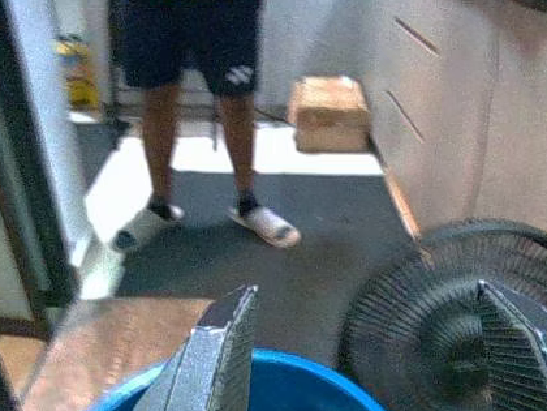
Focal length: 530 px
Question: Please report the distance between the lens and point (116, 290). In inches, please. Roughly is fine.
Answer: About 55 inches

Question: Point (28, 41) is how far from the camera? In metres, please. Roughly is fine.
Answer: About 1.15 metres

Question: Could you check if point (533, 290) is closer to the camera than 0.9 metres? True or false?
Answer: True

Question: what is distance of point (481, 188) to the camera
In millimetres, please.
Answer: About 1149 millimetres

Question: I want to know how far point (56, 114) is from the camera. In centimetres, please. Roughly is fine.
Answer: About 128 centimetres

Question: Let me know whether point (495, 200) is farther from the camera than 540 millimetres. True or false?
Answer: True

